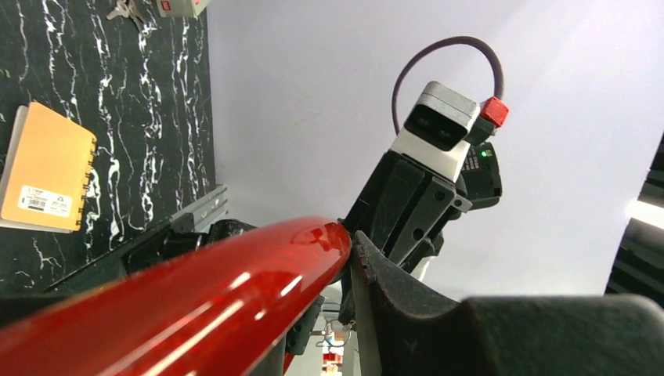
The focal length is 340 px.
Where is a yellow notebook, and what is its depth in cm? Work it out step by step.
Pixel: (45, 179)
Edge pixels: (34, 229), (57, 113)
Span in the image = sqrt((57 - 34)^2 + (229 - 113)^2) = 118 px
True span ≈ 10.9 cm
Distance from the camera = focal length * true span / span in the image = 340 * 10.9 / 118 = 31.4 cm
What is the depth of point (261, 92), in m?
0.74
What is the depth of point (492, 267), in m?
0.82
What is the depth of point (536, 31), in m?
0.66
